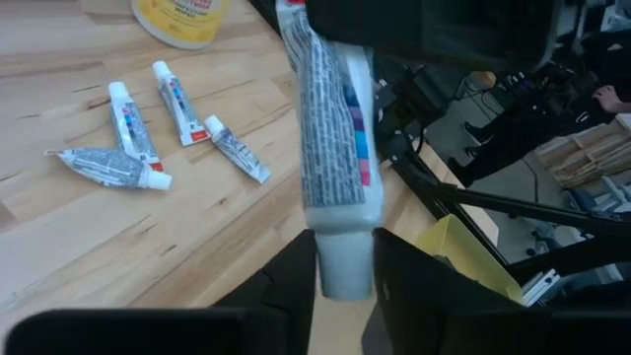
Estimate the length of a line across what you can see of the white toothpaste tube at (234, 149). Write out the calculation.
Actual span ≈ 9.7 cm
Opposite edges: (205, 120), (264, 180)
Span in pixels = sqrt((264 - 205)^2 + (180 - 120)^2) = 84 px
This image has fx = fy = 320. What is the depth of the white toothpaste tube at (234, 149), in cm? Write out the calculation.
Depth = focal length * actual span / span in pixels = 320 * 9.7 / 84 = 37.0 cm
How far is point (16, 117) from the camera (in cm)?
27.3
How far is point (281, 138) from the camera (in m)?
0.458
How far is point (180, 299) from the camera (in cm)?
28.0
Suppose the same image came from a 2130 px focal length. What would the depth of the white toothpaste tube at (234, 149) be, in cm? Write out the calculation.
Depth = focal length * actual span / span in pixels = 2130 * 9.7 / 84 = 246.0 cm
